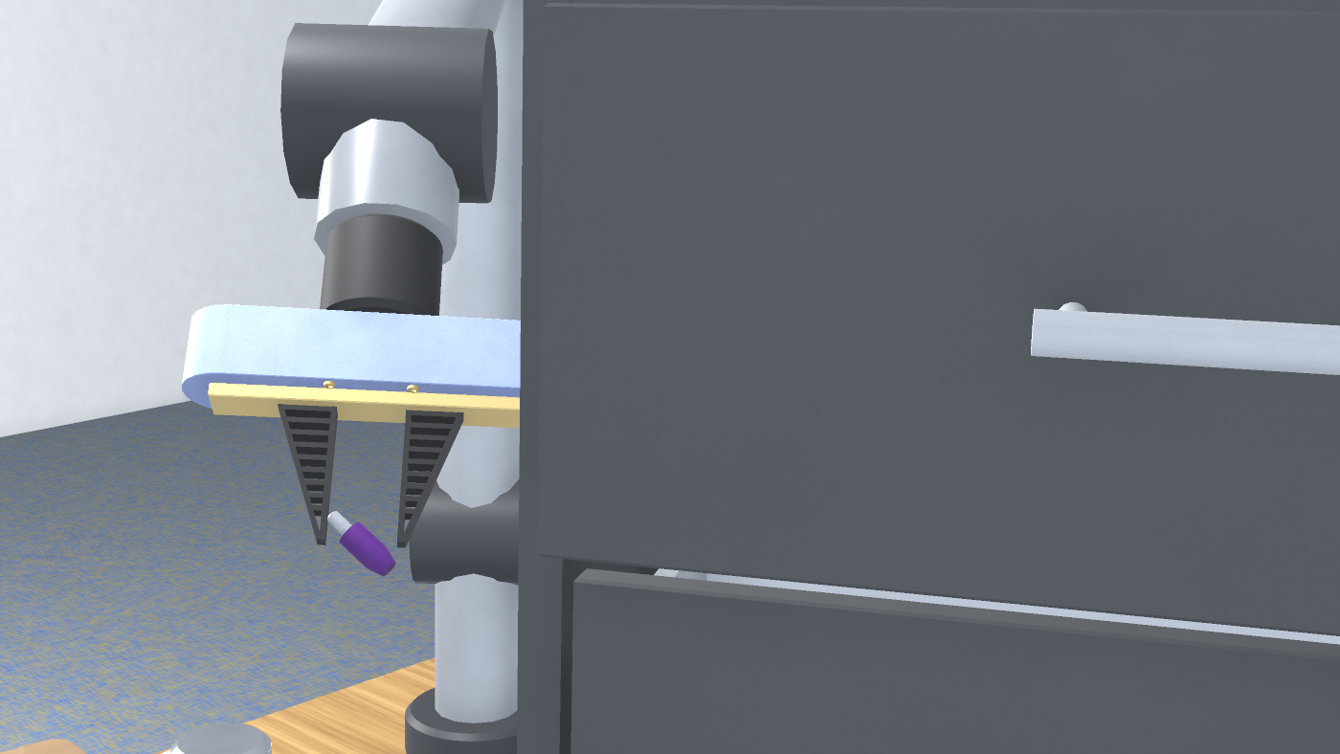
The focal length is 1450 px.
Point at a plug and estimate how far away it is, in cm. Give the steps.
Position in the image: (363, 544)
Edges: (329, 514), (390, 570)
Apparent size = √((390 - 329)² + (570 - 514)²) = 83 px
Actual size ≈ 3.5 cm
Depth = focal length × actual size / apparent size = 1450 × 3.5 / 83 = 61.1 cm
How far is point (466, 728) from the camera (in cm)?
105.1
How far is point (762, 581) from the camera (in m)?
0.60
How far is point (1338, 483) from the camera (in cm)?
35.6
